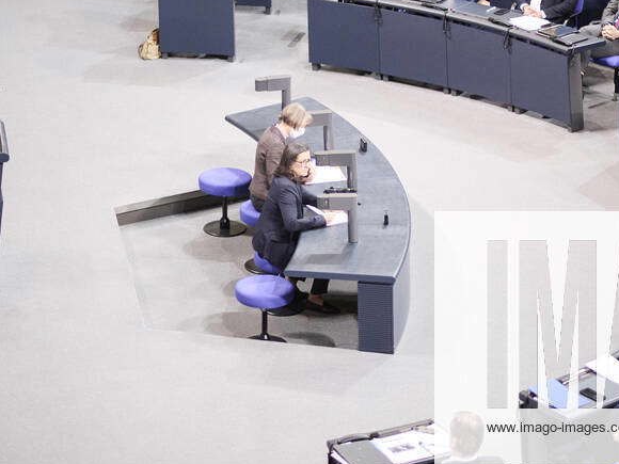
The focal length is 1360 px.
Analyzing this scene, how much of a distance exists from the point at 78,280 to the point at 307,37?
5506 mm

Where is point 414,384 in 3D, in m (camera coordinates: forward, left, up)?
(8.37, -0.64, -0.93)

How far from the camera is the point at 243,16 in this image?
1506 centimetres

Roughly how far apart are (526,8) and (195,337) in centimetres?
549

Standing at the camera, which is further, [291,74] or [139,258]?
[291,74]

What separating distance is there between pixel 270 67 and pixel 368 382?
585cm

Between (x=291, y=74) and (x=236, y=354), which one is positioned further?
(x=291, y=74)

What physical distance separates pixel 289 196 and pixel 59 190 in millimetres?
2568

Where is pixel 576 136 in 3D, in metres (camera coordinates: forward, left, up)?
(12.08, -2.38, 0.85)

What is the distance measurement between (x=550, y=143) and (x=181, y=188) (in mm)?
3313

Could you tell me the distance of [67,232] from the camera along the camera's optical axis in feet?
33.0

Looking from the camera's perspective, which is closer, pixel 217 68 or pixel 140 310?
pixel 140 310

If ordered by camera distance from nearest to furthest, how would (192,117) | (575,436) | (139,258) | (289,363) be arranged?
(575,436) < (289,363) < (139,258) < (192,117)

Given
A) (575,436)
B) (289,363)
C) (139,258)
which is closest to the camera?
(575,436)

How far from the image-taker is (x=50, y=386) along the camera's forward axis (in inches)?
323

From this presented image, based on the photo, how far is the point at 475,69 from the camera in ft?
41.7

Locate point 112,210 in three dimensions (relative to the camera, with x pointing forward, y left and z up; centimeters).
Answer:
(1043, 150, 16)

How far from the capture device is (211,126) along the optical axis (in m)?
12.1

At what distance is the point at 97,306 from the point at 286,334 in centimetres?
130

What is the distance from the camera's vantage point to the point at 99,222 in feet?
33.5

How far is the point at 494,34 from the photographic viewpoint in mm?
12407

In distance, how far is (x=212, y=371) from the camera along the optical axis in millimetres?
8420

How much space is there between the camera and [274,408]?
8.08 meters
